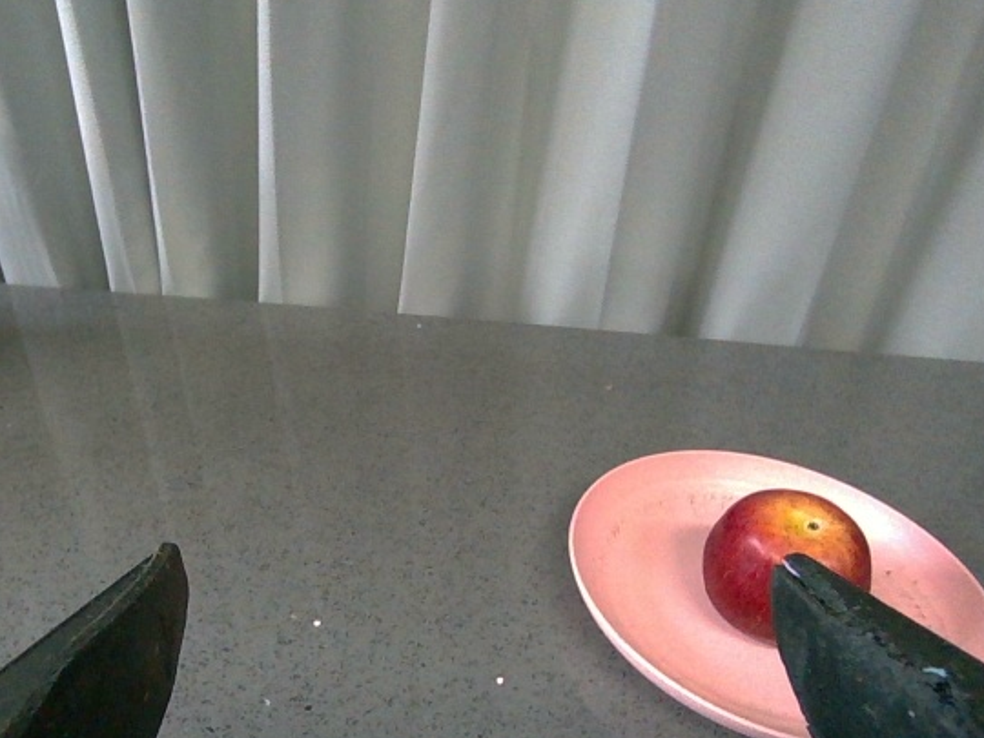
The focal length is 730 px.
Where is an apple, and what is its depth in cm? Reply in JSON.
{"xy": [777, 522], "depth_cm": 37.2}
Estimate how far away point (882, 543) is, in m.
0.445
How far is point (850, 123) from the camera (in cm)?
59.2
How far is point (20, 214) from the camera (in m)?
0.769
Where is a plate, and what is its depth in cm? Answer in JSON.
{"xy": [638, 529], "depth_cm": 46.7}
